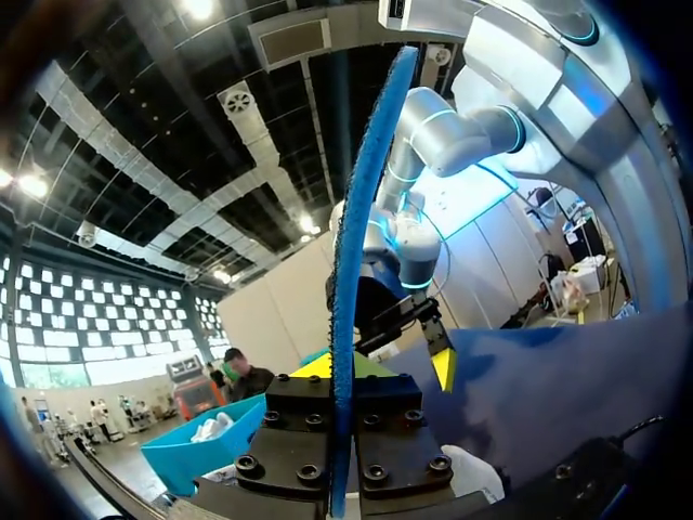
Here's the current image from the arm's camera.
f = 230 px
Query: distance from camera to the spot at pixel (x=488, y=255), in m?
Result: 2.142 meters.
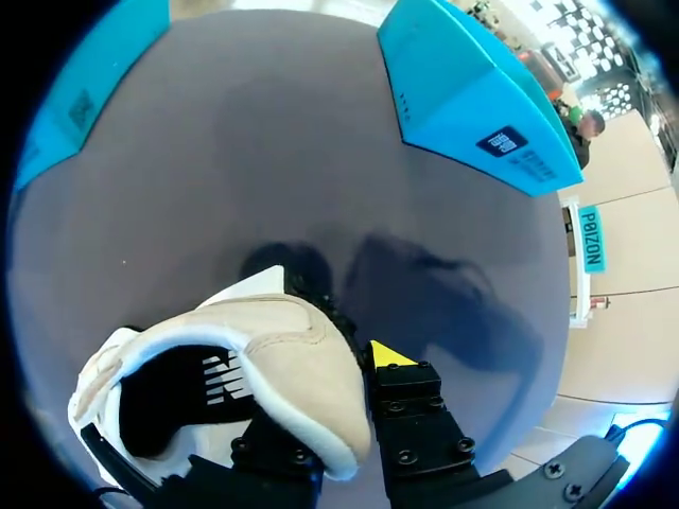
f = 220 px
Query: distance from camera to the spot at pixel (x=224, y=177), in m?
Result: 0.152 meters.
